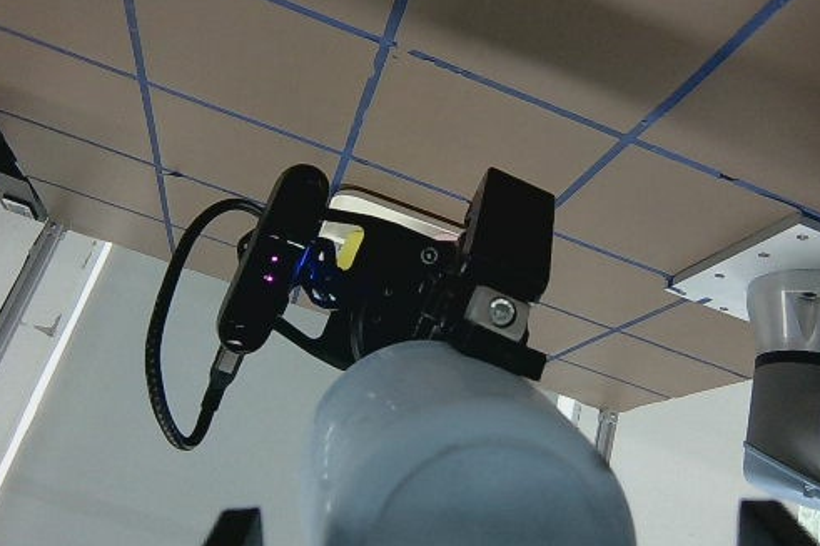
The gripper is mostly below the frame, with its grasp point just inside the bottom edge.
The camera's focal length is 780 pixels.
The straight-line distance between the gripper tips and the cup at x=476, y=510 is 0.6 centimetres.
